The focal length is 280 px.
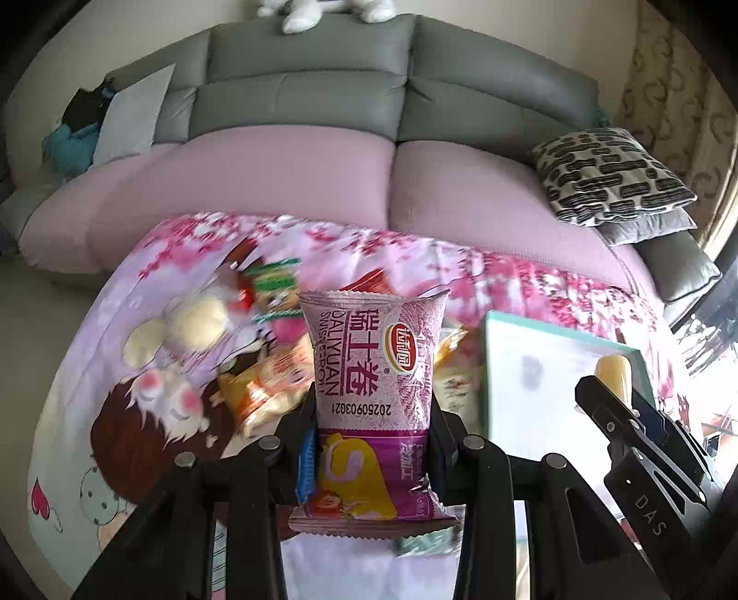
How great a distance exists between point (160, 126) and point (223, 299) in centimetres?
106.5

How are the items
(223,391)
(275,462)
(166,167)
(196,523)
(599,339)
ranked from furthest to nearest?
1. (166,167)
2. (599,339)
3. (223,391)
4. (275,462)
5. (196,523)

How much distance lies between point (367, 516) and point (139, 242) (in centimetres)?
50.1

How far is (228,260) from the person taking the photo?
32.2 cm

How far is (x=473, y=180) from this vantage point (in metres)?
0.547

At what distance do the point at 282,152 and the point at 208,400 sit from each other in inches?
23.14

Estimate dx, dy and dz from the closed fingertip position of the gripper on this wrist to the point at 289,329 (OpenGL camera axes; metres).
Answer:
(-0.078, 0.023, -0.148)

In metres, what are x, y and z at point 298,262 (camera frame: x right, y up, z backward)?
(-0.080, 0.064, -0.316)

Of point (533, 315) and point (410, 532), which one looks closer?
point (410, 532)

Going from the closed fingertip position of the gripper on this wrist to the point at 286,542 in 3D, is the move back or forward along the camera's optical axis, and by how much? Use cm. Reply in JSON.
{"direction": "forward", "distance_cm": 3.2}

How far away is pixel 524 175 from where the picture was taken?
2.034ft

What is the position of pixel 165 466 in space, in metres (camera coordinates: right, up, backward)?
(-0.179, -0.131, -0.178)

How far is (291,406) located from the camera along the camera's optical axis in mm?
226

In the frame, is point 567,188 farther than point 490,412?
Yes

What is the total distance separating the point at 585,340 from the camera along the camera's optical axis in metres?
0.287

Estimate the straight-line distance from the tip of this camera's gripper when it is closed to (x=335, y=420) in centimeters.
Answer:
4.6

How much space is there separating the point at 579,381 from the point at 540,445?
5.55 inches

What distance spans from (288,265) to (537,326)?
0.292m

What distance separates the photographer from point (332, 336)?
95 mm

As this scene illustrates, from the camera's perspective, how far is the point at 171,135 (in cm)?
71.9

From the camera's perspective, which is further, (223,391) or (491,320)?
(491,320)

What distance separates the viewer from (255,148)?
58.4cm

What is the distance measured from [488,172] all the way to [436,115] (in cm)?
31.9

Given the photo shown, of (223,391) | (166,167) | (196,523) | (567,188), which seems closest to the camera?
(196,523)

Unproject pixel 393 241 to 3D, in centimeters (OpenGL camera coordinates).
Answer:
(3.4, 10.4, -37.7)

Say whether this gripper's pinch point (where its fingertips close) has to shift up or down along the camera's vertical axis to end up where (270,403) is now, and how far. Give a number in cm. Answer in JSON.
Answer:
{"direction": "down", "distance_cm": 3.5}

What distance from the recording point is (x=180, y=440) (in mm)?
196
